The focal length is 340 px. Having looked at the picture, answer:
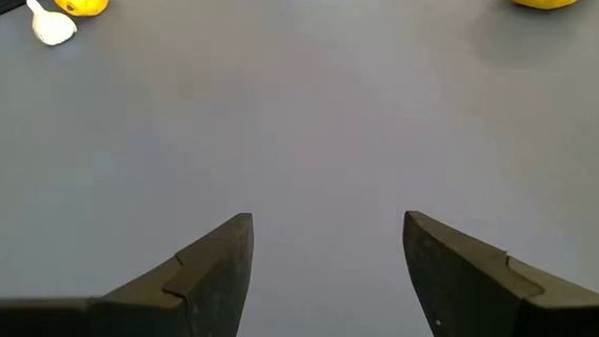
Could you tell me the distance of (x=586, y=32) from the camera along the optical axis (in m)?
0.268

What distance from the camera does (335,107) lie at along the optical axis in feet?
0.828

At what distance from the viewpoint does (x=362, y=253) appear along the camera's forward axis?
0.190 meters

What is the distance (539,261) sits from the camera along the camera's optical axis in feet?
0.582

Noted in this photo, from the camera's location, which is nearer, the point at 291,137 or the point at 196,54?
the point at 291,137

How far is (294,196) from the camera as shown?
0.702ft

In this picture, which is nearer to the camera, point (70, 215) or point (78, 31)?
point (70, 215)

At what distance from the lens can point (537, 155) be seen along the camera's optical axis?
213mm

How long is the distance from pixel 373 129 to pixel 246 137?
8.9 cm

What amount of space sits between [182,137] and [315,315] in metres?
0.157

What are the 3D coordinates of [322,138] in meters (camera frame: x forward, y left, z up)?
(0.237, -0.016, 0.021)

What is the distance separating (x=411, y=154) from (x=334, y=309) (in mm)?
109

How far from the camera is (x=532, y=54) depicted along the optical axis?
26.1 cm

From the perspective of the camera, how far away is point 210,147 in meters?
0.244

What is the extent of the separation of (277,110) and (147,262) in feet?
0.448

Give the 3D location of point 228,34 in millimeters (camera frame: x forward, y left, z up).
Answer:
(322, 66, 125)

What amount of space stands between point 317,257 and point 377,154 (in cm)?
8.0

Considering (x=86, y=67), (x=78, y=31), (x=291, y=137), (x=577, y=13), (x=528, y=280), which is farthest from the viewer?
(x=78, y=31)

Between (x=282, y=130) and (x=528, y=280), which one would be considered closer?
(x=528, y=280)

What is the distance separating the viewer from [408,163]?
0.219 m

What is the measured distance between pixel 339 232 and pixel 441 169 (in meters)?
0.076

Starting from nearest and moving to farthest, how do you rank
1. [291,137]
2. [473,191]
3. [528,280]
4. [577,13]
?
[528,280] → [473,191] → [291,137] → [577,13]

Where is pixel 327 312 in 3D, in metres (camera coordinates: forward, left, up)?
(0.174, -0.015, -0.073)
